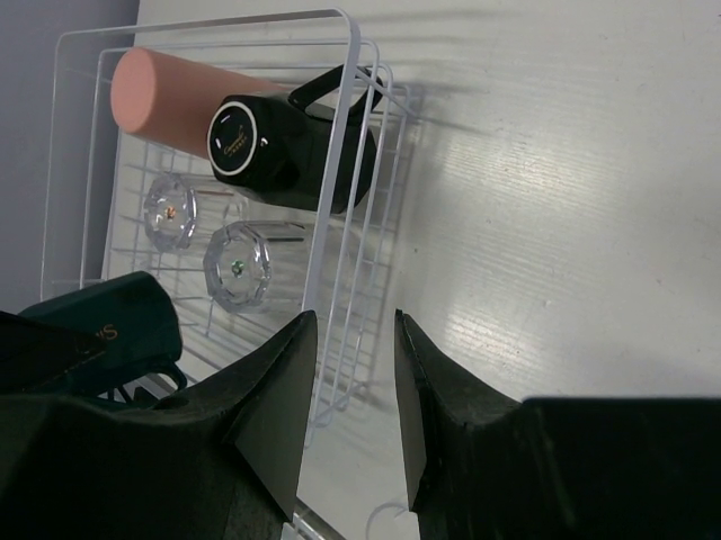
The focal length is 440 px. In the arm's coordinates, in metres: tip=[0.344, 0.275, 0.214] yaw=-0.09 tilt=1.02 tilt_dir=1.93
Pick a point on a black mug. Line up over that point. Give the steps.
Black mug: pixel (268, 141)
Spot straight below the gripper: (529, 292)
Error right in the image ≈ -0.120 m
Error up in the image ≈ 0.097 m
Image right, in the arm's axes = (cos(yaw), sin(yaw)) = (cos(-0.09), sin(-0.09)) = (0.996, -0.090)
Image up, in the arm's axes = (-sin(yaw), cos(yaw)) = (0.090, 0.996)
Move = error right × image right + error up × image up = -0.120 × (0.996, -0.090) + 0.097 × (0.090, 0.996) = (-0.111, 0.107) m
Target = tip + move = (0.344, 0.275) + (-0.111, 0.107) = (0.233, 0.382) m
Distance to move = √((-0.111)² + 0.107²) = 0.154 m
Lined up already (within 0.02 m)? 0.154 ≥ 0.02, so no
